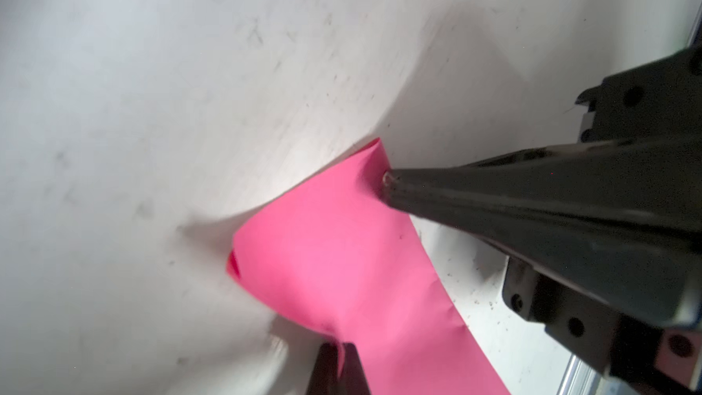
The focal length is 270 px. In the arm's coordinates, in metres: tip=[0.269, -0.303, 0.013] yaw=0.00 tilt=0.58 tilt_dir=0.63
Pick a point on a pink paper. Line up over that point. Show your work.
Pink paper: at (328, 256)
Where the gripper would land: (336, 348)
Error right in the image: about -0.004 m
Error up in the image: about 0.034 m
Image right, in the arm's axes = (cos(yaw), sin(yaw)) = (cos(0.00), sin(0.00)) = (1.000, 0.000)
Image up, in the arm's axes = (-sin(yaw), cos(yaw)) = (0.000, 1.000)
Move = error right * image right + error up * image up = -0.004 * (1.000, 0.000) + 0.034 * (0.000, 1.000) = (-0.004, 0.034) m
Target = tip + move = (0.269, -0.303) + (-0.004, 0.034) = (0.265, -0.269) m
Distance to move = sqrt((-0.004)^2 + 0.034^2) = 0.034 m
Already lined up (within 0.02 m)? 0.034 >= 0.02, so no
